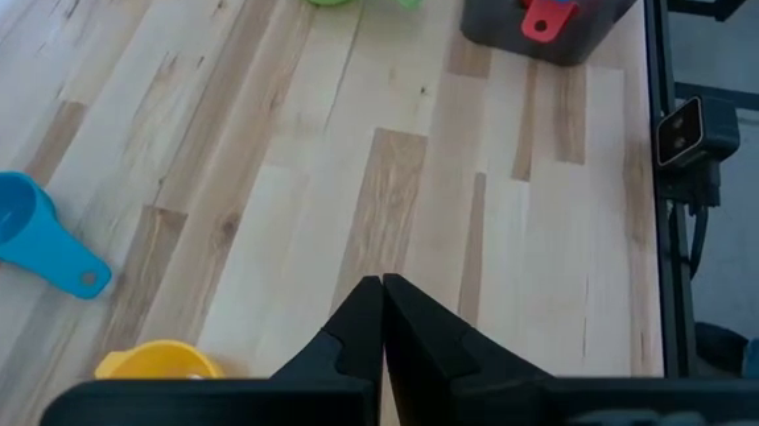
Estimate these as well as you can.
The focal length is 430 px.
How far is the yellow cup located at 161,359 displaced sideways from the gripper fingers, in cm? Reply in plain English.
I need to move sideways to line up with the yellow cup located at 161,359, and the move is 12.8 cm to the left.
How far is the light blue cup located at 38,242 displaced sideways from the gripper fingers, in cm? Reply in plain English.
I need to move sideways to line up with the light blue cup located at 38,242, and the move is 22.9 cm to the left.
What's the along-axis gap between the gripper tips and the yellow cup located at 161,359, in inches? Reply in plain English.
Counting only the direction the gripper points, the yellow cup located at 161,359 is ahead of the jaw tips by 5.2 in.
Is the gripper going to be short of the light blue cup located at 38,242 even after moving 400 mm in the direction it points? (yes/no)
No
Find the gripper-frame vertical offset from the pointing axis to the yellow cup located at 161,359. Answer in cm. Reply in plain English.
The up/down offset of the yellow cup located at 161,359 from the tool axis, in the gripper's own frame, is 12.5 cm down.
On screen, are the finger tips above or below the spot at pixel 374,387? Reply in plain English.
In the photo, the finger tips are above the spot at pixel 374,387.
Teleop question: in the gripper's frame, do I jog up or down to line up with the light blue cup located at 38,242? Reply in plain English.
In gripper coordinates, pointing straight at the light blue cup located at 38,242 requires the gripper to move down.
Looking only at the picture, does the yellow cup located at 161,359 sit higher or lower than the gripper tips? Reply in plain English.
The yellow cup located at 161,359 is lower in the picture.
